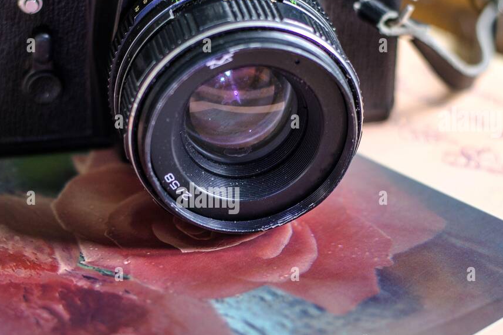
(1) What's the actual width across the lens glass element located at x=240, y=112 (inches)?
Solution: 1.2 in.
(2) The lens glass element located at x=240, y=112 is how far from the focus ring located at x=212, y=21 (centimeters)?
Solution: 3.6 cm.
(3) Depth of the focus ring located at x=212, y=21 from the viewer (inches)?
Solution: 13.6 in.
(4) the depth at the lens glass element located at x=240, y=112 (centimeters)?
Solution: 37.4 cm.
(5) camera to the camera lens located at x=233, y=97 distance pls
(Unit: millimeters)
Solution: 369 mm.
